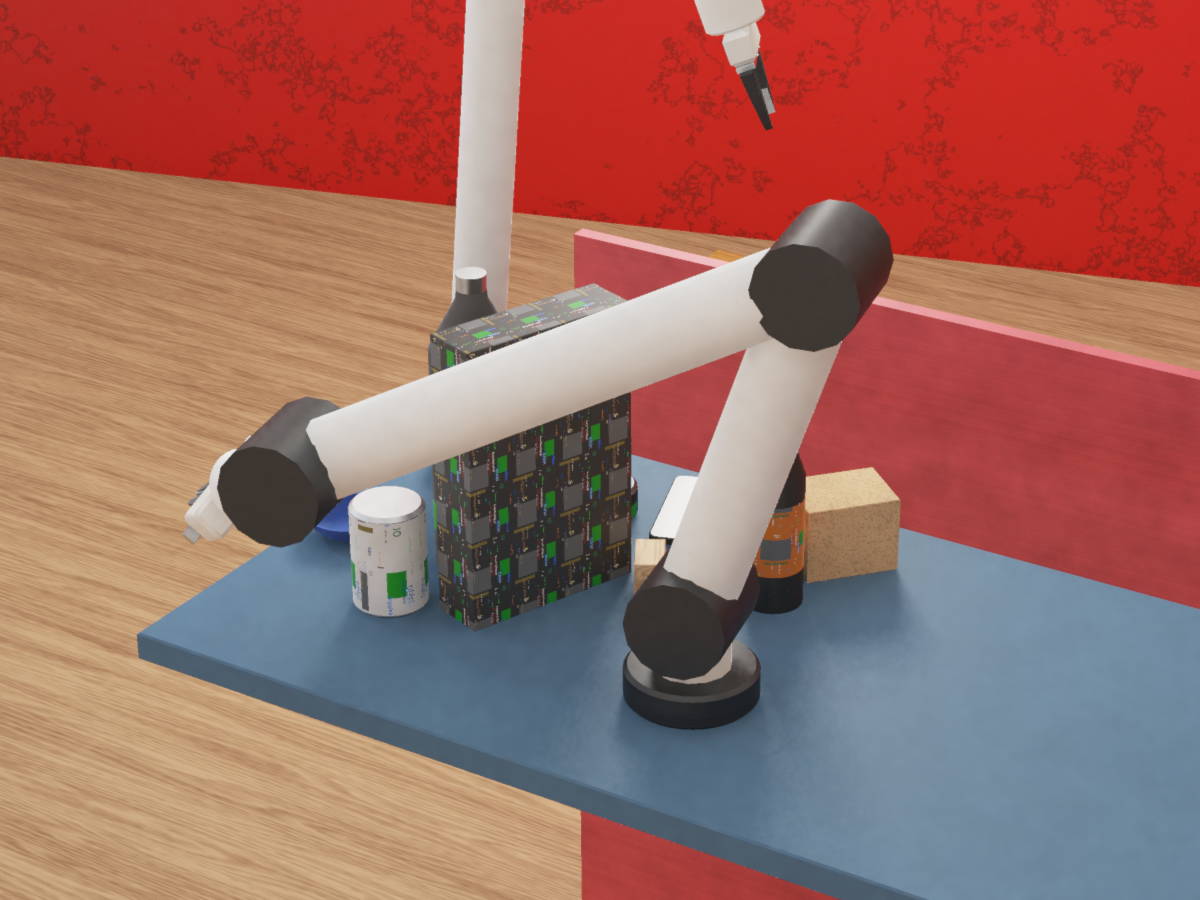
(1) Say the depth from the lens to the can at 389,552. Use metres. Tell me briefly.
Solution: Roughly 2.78 m.
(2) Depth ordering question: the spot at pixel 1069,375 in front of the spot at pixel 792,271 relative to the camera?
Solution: No
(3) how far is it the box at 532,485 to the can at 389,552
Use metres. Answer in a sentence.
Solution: That's roughly 0.15 m.
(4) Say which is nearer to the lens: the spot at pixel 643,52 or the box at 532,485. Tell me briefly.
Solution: Should be the box at 532,485.
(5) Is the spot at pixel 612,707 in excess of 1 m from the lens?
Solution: Yes
